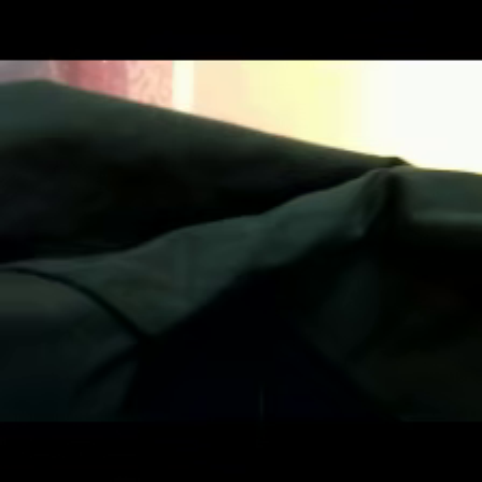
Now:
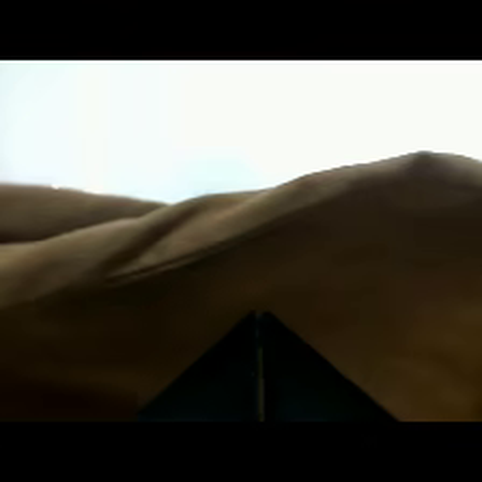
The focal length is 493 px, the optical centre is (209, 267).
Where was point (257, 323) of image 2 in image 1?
on the gripper
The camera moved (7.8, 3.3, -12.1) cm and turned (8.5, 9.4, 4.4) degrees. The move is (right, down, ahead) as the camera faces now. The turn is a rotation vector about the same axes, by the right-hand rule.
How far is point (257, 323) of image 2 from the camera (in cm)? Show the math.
Match in image 1: it moves with the camera, so can't triangulate
Estimated depth ≈ 15.4 cm
